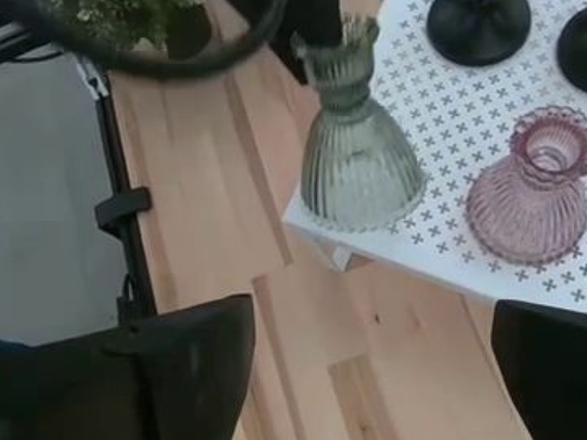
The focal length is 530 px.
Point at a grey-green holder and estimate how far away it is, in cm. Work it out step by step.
Location: (357, 143)
Endpoints: (319, 46), (374, 227)
Size in pixels = sqrt((374 - 319)^2 + (227 - 46)^2) = 189 px
Physical size ≈ 9.2 cm
Depth = focal length * physical size / size in pixels = 530 * 9.2 / 189 = 25.8 cm
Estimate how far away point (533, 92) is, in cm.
34.4
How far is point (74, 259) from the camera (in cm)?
156.2
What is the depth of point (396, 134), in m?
0.264
